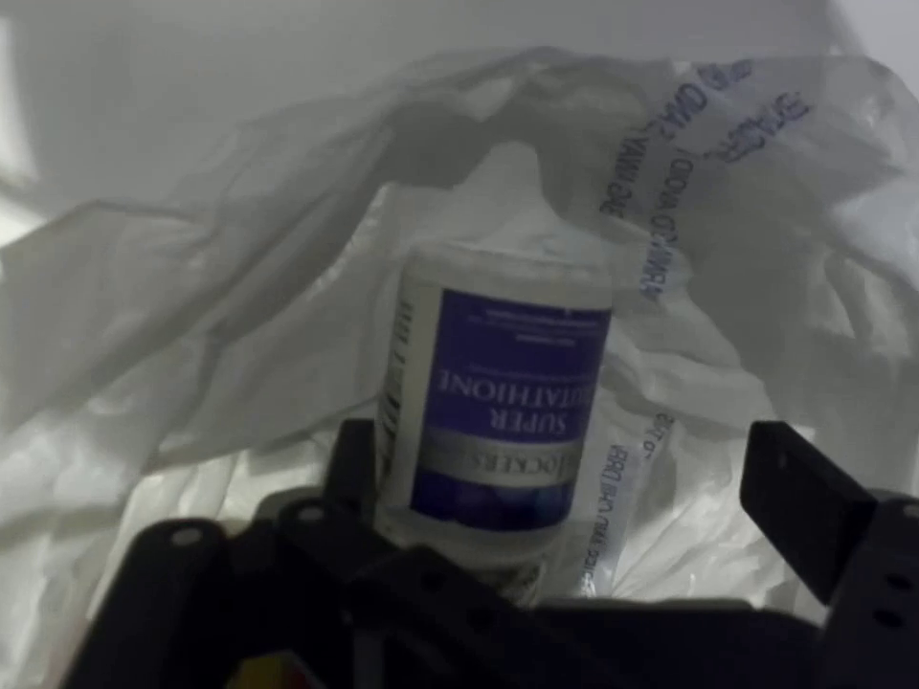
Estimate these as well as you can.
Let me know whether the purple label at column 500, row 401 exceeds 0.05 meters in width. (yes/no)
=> no
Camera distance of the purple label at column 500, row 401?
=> Somewhere near 14.0 centimeters.
